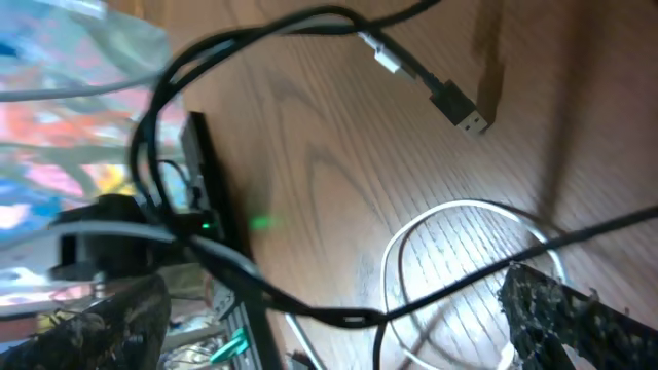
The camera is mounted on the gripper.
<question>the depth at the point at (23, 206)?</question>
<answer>About 105.2 cm.</answer>
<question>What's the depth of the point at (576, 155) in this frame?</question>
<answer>It's roughly 15.3 cm from the lens.</answer>
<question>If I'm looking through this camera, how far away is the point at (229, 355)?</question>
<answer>Estimated at 37.0 cm.</answer>
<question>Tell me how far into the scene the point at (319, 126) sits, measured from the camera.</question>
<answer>Estimated at 29.9 cm.</answer>
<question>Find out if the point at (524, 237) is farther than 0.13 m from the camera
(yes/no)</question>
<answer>Yes.</answer>
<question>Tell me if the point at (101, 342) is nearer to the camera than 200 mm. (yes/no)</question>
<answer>Yes.</answer>
